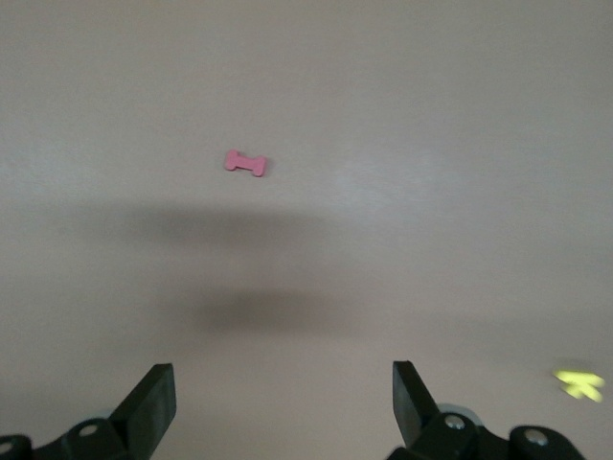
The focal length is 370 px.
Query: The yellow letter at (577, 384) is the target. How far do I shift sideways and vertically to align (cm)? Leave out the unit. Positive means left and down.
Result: -23.0, 8.0
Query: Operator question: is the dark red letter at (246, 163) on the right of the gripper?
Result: No.
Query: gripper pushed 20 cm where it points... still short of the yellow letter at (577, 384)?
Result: No.
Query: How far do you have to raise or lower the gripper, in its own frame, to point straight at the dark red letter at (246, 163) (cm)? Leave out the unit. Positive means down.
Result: -9.8
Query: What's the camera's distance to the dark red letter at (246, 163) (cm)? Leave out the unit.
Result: 29.0
